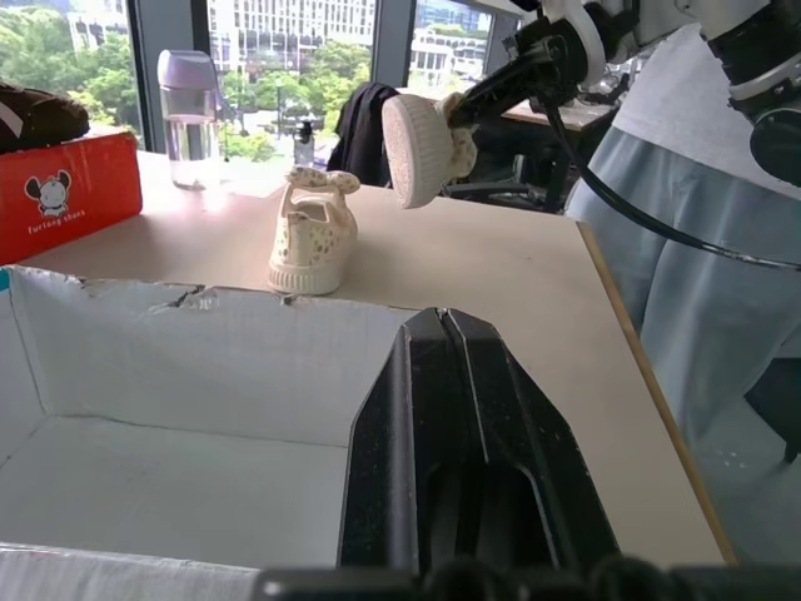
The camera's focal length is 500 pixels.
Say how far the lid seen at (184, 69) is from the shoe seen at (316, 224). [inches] Somewhere around 13.1 in.
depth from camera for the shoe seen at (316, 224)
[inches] Depth: 15.3 in.
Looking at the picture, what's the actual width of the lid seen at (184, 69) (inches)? I'd say 1.7 in.
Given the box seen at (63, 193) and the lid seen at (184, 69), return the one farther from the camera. The lid is further.
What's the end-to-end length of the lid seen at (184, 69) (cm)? Probably 6.3 cm.
